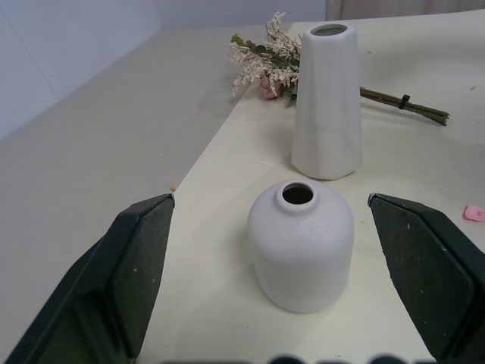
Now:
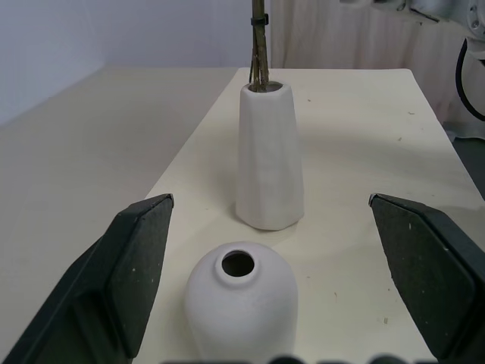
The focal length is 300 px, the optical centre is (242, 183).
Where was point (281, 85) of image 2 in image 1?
[345, 28]
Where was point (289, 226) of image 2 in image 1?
[345, 175]
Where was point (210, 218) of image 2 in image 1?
[266, 167]
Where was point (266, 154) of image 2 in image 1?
[325, 99]
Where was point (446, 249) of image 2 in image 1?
on the gripper
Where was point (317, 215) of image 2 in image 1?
[375, 166]
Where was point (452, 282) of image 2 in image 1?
on the gripper
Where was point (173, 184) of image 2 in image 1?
[230, 136]
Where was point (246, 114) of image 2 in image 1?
[307, 58]
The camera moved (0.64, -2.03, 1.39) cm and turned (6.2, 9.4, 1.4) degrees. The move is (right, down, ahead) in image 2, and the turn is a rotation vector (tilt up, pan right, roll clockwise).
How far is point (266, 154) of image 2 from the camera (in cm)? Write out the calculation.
Same point in image 1: (325, 99)
Lens distortion: small
Corrected for the turn = (325, 99) rotated by (-6.2, -9.4, -1.4) degrees = (271, 134)
Shift in y = 134 - 154 = -20 px
Pixels from centre = 134 - 183 = -49 px
Depth = (focal length · move down - pixels from centre · move ahead) / shift = (300 · (-2.03) - (-49) · 1.39) / (-20) = (-609 - (-68.11)) / (-20) = -540.89 / (-20) = 27.0 cm
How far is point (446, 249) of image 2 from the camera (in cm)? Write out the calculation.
Same point in image 1: it moves with the camera, so can't triangulate
Estimated depth ≈ 6.6 cm
